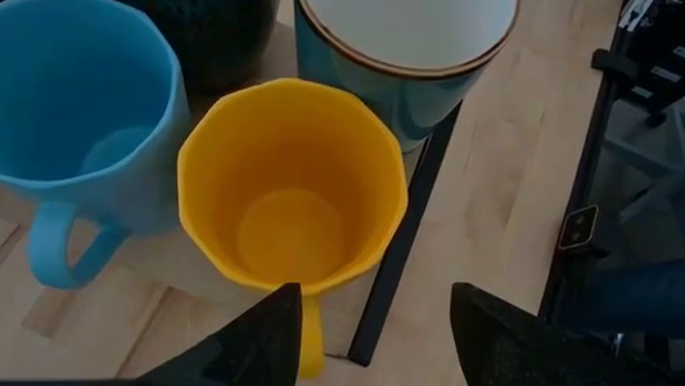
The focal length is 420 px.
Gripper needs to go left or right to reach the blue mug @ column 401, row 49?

right

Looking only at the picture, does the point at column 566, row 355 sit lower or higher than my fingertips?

Lower

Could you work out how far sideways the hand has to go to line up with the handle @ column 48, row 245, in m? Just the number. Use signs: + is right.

-0.120

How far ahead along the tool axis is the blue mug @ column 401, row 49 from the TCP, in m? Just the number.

0.075

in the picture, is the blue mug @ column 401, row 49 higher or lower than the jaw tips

Higher

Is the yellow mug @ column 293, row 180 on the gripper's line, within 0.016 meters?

No

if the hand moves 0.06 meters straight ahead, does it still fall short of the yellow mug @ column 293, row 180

Yes

